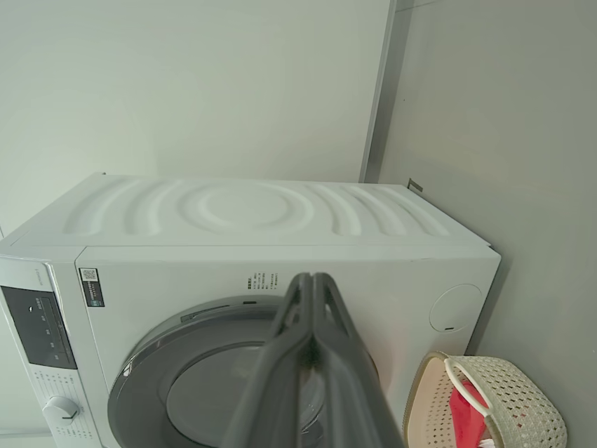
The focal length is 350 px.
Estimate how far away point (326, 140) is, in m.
0.949
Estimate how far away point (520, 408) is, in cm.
43.5
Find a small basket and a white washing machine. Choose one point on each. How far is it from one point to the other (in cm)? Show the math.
Small basket: pixel (522, 420), depth ~ 42.4 cm
White washing machine: pixel (118, 331), depth ~ 45.0 cm
Offset in the image plane ~ 52.8 cm
Depth offset = 45.0 - 42.4 = 2.6 cm
Total distance = sqrt(offset in the image plane**2 + depth offset**2) = sqrt(52.8**2 + 2.6**2) = 52.9 cm
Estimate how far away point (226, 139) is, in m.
0.905
